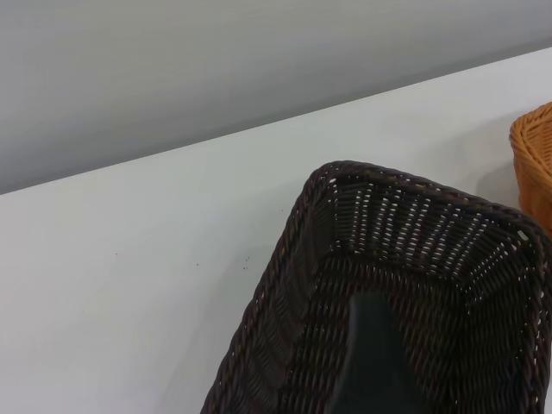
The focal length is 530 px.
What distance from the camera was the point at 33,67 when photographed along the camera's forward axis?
0.569 meters

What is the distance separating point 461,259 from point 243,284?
0.214 m

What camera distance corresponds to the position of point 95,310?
20.17 inches

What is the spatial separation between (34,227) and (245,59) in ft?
1.021

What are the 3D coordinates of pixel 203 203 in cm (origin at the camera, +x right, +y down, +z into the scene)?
(-8.7, -1.1, 58.9)

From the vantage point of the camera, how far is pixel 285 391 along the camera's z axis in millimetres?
466

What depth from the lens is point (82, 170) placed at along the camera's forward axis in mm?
691

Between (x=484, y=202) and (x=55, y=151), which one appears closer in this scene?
(x=484, y=202)

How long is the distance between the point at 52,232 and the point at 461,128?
49.2cm

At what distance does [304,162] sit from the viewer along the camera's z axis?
62.5cm

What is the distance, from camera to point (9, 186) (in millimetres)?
675

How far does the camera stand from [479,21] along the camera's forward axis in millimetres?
738

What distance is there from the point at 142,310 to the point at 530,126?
0.436m

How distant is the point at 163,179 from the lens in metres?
0.609

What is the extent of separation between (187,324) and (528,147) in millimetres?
381

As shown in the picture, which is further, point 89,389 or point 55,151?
point 55,151

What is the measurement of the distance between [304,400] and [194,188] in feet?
0.871

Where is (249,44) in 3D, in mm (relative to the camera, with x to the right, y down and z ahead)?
(-38, -202, 636)

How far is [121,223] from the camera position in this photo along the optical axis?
57.2cm

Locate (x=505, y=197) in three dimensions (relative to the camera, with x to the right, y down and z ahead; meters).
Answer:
(0.251, -0.017, 0.597)

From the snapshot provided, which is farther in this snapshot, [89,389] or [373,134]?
[373,134]
